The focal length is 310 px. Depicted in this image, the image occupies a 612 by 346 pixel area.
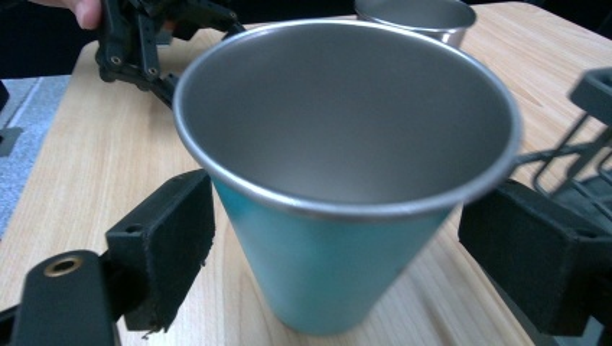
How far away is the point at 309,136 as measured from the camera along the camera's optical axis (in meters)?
0.125

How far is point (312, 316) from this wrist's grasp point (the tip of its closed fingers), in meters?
0.047

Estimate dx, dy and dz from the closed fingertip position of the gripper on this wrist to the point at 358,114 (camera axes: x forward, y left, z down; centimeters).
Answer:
(0.6, -1.1, -3.1)

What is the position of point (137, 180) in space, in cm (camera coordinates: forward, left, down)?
(20.4, 10.9, 0.5)

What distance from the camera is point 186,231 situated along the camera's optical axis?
7.6cm

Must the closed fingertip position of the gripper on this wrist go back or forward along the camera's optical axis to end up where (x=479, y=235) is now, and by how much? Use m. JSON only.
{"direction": "back", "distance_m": 0.030}

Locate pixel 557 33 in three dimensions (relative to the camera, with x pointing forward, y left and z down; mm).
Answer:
(391, -318, -176)

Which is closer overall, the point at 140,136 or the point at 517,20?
the point at 140,136

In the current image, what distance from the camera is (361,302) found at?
4.21 inches

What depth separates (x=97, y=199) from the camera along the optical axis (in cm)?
19.3

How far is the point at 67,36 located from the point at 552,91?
4.980 ft

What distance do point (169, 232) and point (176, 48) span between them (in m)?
0.327

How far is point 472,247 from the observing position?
0.086 metres

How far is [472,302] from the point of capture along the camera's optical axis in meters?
0.155

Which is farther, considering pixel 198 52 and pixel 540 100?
pixel 198 52

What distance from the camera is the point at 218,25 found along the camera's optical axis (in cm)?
27.3

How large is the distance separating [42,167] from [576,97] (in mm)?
294

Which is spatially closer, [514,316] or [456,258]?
[514,316]

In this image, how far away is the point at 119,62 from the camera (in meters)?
0.208

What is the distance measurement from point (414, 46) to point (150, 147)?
195mm

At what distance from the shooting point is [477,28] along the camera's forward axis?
39.5 centimetres

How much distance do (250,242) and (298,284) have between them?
2.1 cm

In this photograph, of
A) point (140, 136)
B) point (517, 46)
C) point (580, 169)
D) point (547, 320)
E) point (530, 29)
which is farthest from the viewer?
point (530, 29)

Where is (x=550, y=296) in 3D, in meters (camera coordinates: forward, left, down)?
(0.064, -0.050, 0.025)

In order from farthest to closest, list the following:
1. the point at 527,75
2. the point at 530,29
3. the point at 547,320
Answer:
the point at 530,29
the point at 527,75
the point at 547,320

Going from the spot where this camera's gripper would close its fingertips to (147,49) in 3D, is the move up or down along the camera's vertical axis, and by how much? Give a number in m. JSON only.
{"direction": "up", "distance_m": 0.094}

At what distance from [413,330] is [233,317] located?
8.5cm
